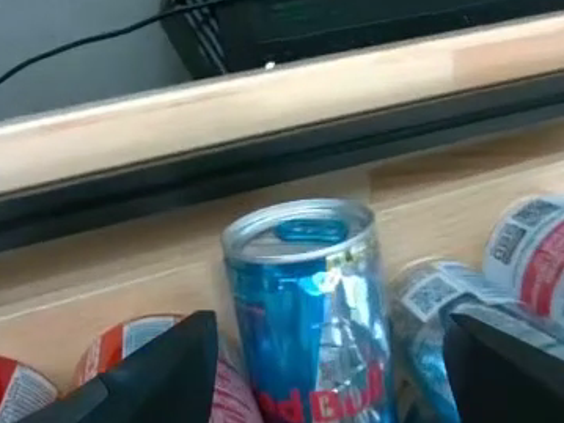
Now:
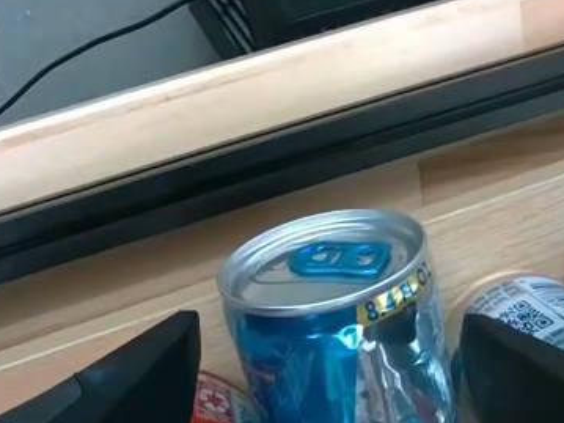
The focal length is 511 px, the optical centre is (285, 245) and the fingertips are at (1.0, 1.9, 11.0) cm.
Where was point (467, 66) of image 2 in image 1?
[412, 98]
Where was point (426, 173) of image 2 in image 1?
[374, 179]
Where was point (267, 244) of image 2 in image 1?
[258, 220]
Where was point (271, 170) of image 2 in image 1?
[255, 167]
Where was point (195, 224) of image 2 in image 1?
[191, 206]
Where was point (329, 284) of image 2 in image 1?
[306, 246]
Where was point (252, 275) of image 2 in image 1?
[247, 240]
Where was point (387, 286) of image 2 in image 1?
[346, 247]
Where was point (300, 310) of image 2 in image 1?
[286, 259]
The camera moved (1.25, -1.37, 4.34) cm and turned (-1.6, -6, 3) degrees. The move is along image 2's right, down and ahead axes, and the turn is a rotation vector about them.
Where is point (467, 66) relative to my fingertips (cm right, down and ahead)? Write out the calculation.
Same point in image 1: (412, 98)
Lens distortion: small
With the camera's turn undone = (412, 98) rotated by (1.6, 6, -3) degrees = (463, 69)
Shift in x = 463 − 467 = -4 px, too small to triangulate
Depth by eye ≈ 18.1 cm
Right of the camera = (x − centre x) × depth / focal length = (467 − 285) × 18.1 / 511 = 6.4 cm
Down from the camera = (y − centre y) × depth / focal length = (66 − 245) × 18.1 / 511 = -6.3 cm
From the fingertips = (right, down, depth) − fingertips = (6.4, -6.3, 18.1) − (1.0, 1.9, 11.0) = (5.4, -8.2, 7.1) cm
Is that point where the fingertips would close? no
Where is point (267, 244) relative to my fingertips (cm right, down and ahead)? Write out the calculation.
Same point in image 1: (258, 220)
Lens distortion: small
With the camera's turn undone = (258, 220) rotated by (1.6, 6, -3) degrees = (310, 206)
Shift in x = 310 − 267 = 43 px
Pixels from centre = 310 − 285 = 25 px
Depth = (focal length × move right − pixels from centre × move ahead) / shift = (511 × 1.25 − 25 × 4.34) / 43 = (638.75 − 108.5) / 43 = 530.25 / 43 = 12.3 cm
Right of the camera = (x − centre x) × depth / focal length = (267 − 285) × 12.3 / 511 = -0.4 cm
Down from the camera = (y − centre y) × depth / focal length = (244 − 245) × 12.3 / 511 = 0.0 cm
From the fingertips = (right, down, depth) − fingertips = (-0.4, 0.0, 12.3) − (1.0, 1.9, 11.0) = (-1.4, -1.9, 1.3) cm
Is that point where the fingertips would close? no
